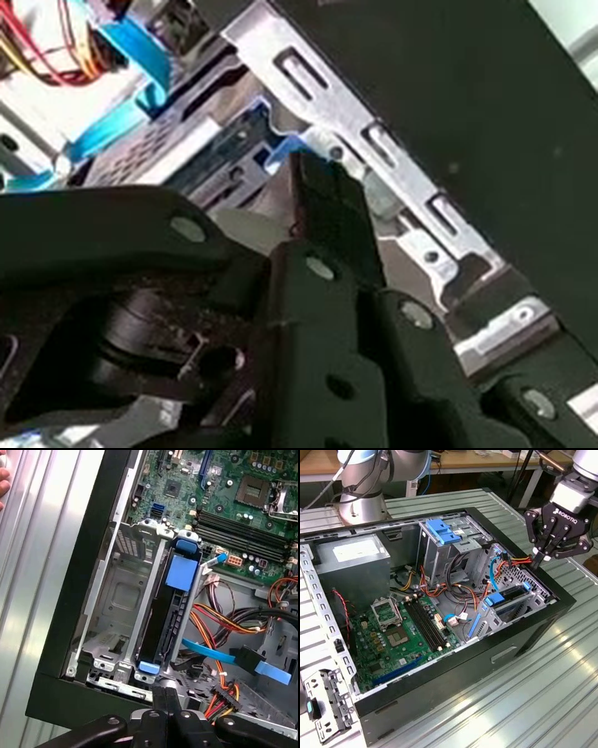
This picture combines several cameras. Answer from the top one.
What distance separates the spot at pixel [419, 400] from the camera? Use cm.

approximately 10.6 cm

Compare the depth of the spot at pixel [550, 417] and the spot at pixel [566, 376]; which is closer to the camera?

the spot at pixel [550, 417]

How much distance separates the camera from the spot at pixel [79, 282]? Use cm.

approximately 9.7 cm

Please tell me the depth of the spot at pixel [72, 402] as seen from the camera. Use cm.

approximately 10.6 cm

